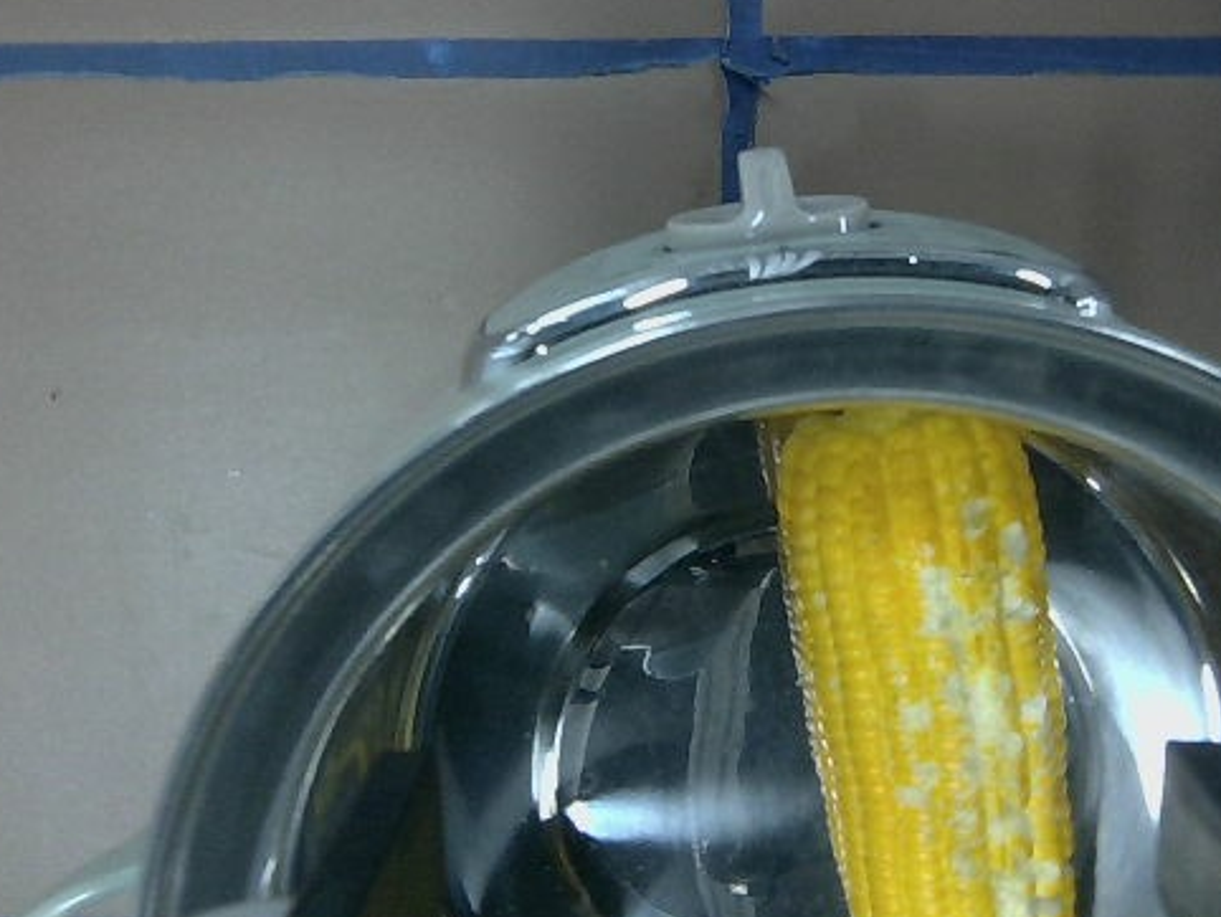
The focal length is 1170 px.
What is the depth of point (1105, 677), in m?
0.271
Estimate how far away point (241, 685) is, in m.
0.181
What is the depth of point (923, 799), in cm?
22.6
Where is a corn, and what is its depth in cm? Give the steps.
Pixel: (913, 556)
Edge pixels: (807, 700), (1053, 669)
Size in the image = sqrt((1053 - 807)^2 + (700 - 669)^2) = 248 px
True size: about 4.9 cm
Distance = focal length * true size / size in the image = 1170 * 4.9 / 248 = 23.1 cm
